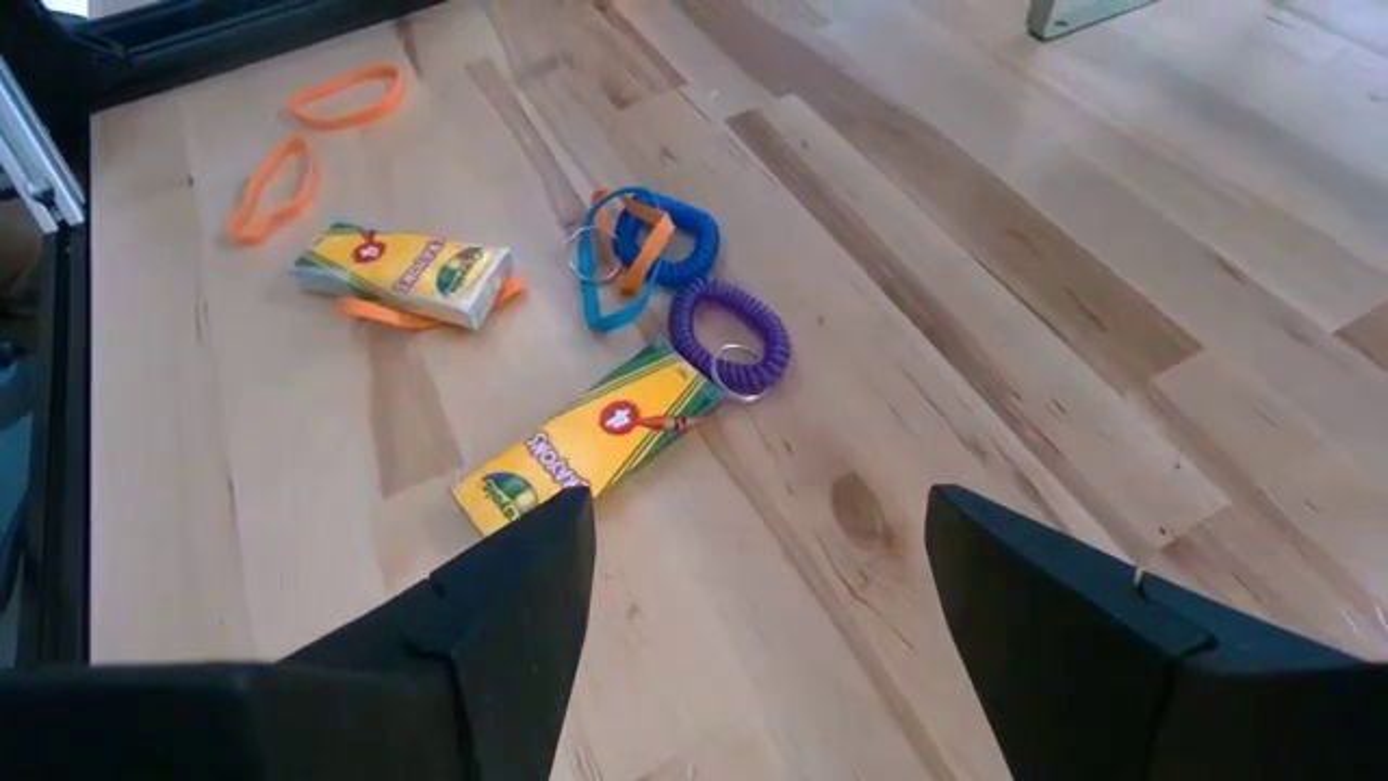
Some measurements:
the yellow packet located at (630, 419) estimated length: 96 millimetres
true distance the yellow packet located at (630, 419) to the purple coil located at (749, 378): 49 millimetres
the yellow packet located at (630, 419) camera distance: 255 millimetres
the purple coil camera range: 271 millimetres
